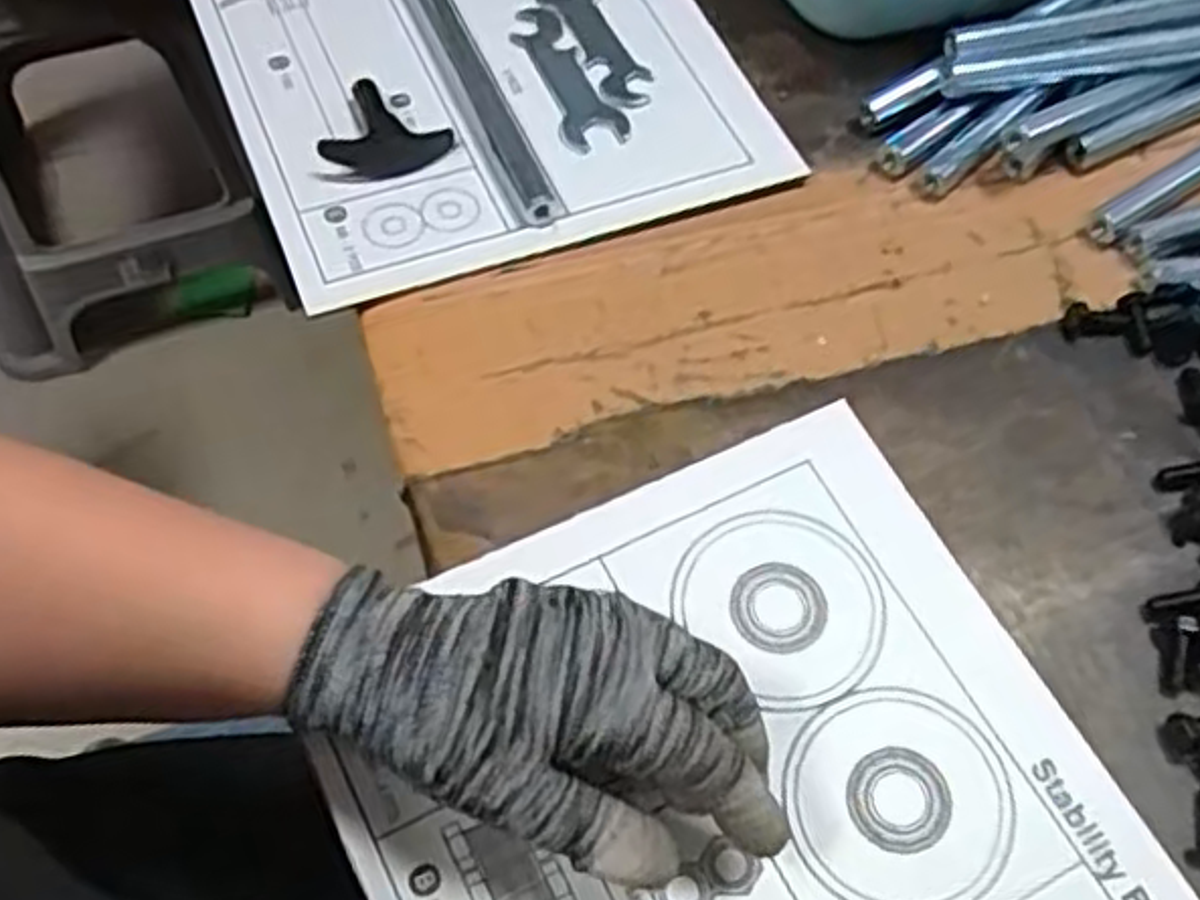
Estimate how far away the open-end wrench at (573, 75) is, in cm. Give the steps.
Edge pixels: (530, 9), (625, 143)
Actual size across the view ≈ 7.4 cm
Size in the image = √((625 − 530)² + (143 − 9)²) = 164 px
Focal length ≈ 1140 px
Distance from the camera = focal length × actual size / size in the image = 1140 × 7.4 / 164 = 51.4 cm
